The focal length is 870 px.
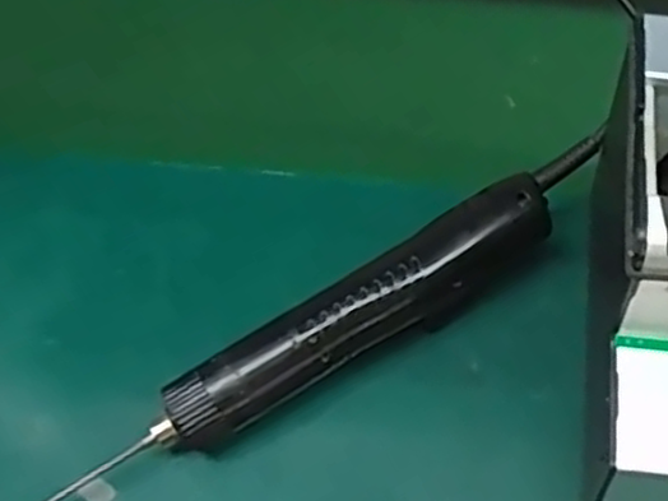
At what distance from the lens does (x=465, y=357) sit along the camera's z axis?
42.3cm

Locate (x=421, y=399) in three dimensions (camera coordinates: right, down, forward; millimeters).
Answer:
(42, 70, 416)

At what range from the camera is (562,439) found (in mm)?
406

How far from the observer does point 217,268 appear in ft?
1.574

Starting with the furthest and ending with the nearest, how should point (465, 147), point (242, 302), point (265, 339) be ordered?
point (465, 147) > point (242, 302) > point (265, 339)

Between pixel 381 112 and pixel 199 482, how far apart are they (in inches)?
10.13

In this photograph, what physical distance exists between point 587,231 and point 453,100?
0.134m

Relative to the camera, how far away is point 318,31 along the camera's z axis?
0.600 metres

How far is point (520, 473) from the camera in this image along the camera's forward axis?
39.8cm

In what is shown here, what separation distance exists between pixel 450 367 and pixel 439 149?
173 mm

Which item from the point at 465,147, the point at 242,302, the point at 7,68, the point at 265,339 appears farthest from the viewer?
the point at 7,68

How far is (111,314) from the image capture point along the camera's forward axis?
0.472 metres

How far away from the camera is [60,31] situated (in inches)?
24.71

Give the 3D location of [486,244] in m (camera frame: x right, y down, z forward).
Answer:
(0.075, -0.003, 0.427)

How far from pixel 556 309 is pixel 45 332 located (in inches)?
9.99

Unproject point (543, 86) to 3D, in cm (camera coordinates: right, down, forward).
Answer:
(13.1, -10.4, 53.2)

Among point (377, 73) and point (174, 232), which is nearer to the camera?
point (174, 232)

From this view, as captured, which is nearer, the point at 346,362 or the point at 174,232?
the point at 346,362

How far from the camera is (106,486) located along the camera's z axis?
418mm

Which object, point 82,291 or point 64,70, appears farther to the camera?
point 64,70

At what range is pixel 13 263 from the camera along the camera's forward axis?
494 mm

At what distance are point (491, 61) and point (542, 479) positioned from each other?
0.896 ft

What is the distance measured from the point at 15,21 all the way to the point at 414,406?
15.58 inches
